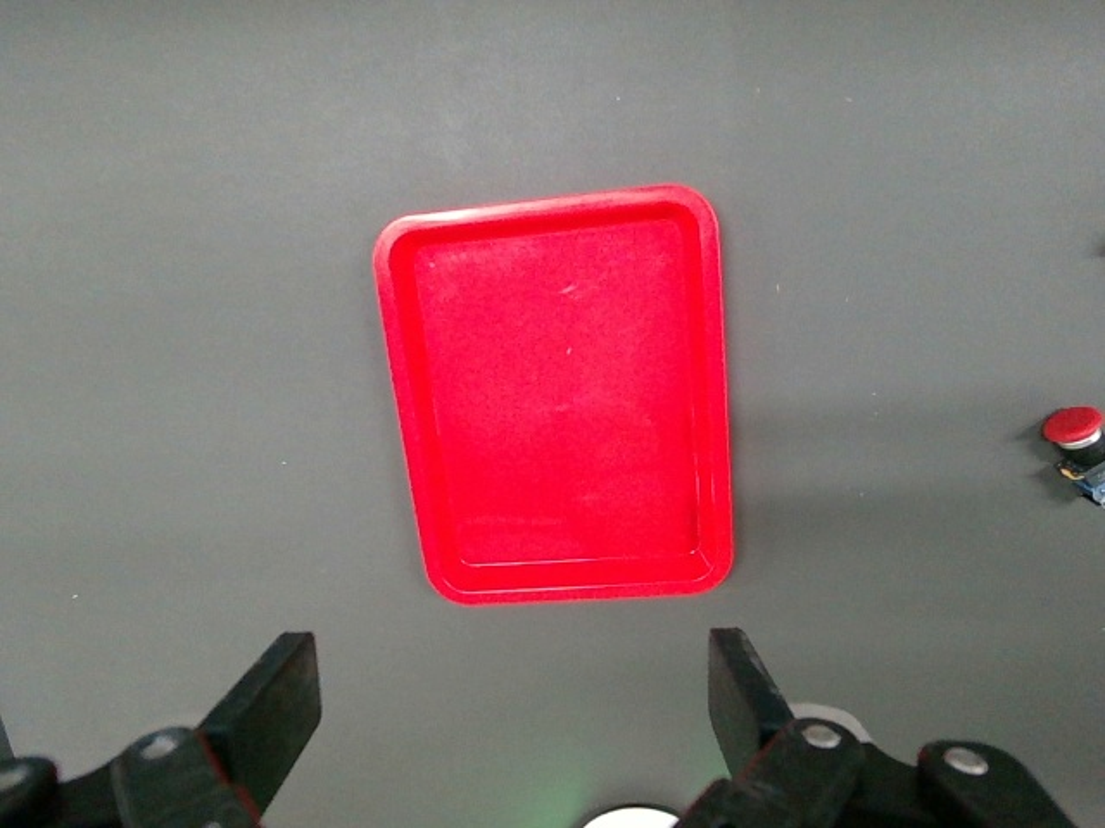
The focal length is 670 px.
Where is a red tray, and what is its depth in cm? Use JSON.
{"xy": [555, 332], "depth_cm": 54.8}
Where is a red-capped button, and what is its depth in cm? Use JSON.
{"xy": [1067, 426], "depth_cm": 51.5}
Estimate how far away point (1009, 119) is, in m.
0.48
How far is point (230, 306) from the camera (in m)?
0.57
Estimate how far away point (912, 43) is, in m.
0.47
